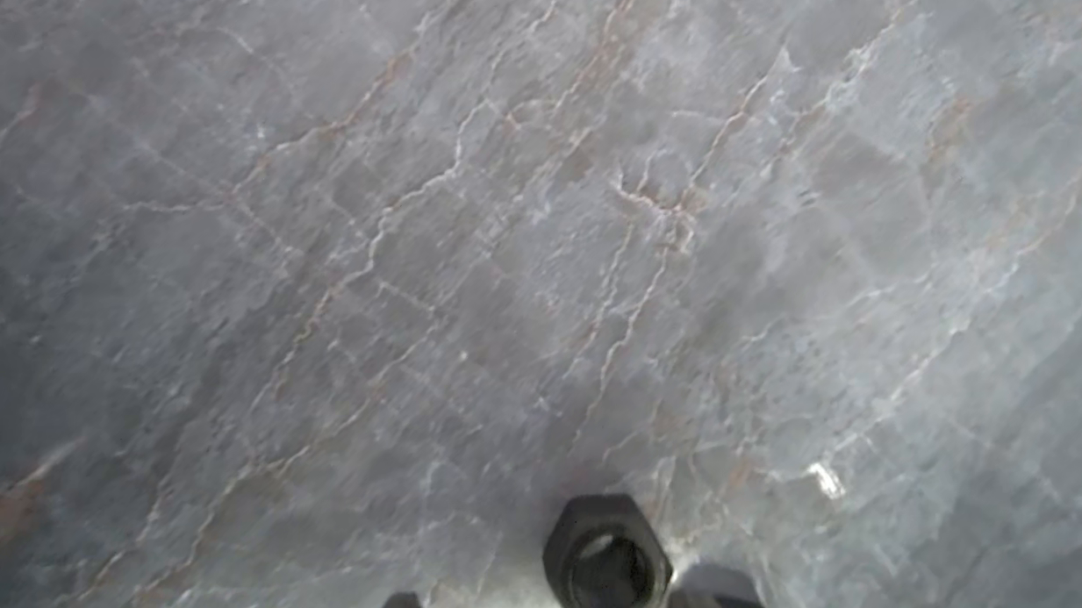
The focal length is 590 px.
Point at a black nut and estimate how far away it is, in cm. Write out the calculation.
Position in the image: (605, 561)
Endpoints: (554, 592), (655, 539)
Size in pixels = √((655 - 554)² + (592 - 539)²) = 114 px
Actual size ≈ 2.3 cm
Depth = focal length × actual size / size in pixels = 590 × 2.3 / 114 = 11.9 cm
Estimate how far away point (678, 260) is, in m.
0.136
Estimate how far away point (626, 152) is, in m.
0.135
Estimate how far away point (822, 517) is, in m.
0.138
